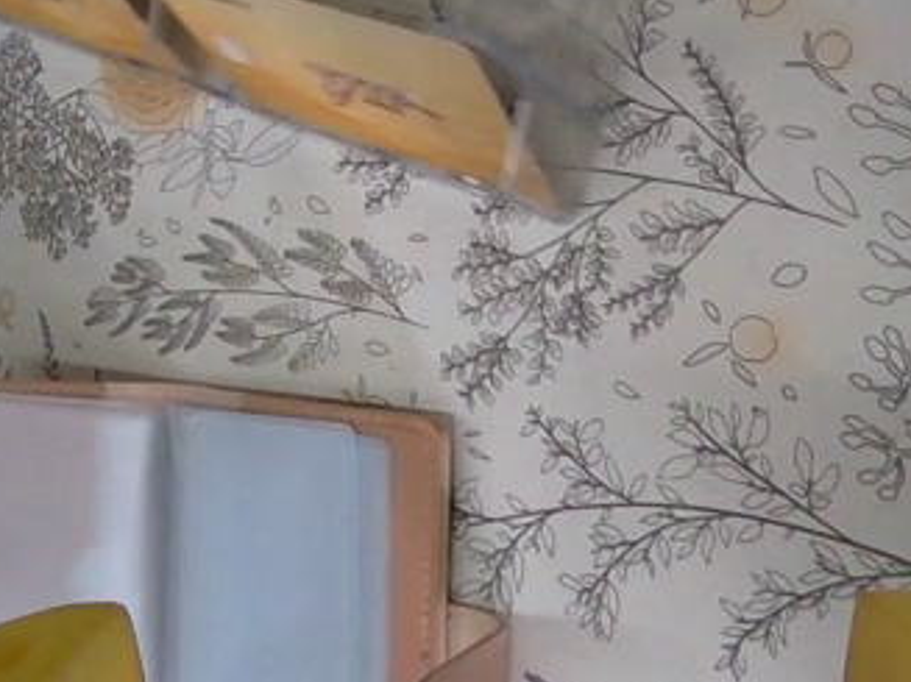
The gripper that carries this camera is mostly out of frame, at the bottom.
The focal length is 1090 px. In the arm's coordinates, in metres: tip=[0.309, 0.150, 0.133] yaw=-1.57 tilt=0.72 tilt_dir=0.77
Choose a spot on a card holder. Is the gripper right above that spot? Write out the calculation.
Card holder: pixel (229, 513)
Going straight down, the gripper lands at: (835, 462)
Error right in the image: about -0.139 m
Error up in the image: about -0.019 m
Image right, in the arm's axes = (cos(yaw), sin(yaw)) = (cos(-1.57), sin(-1.57)) = (0.001, -1.000)
Image up, in the arm's axes = (-sin(yaw), cos(yaw)) = (1.000, 0.001)
Move = error right * image right + error up * image up = -0.139 * (0.001, -1.000) + (-0.019) * (1.000, 0.001) = (-0.019, 0.139) m
New position = tip + move = (0.309, 0.150) + (-0.019, 0.139) = (0.290, 0.289) m
Distance to move = sqrt((-0.019)^2 + 0.139^2) = 0.140 m
Lined up (within 0.02 m)? 0.140 >= 0.02, so no
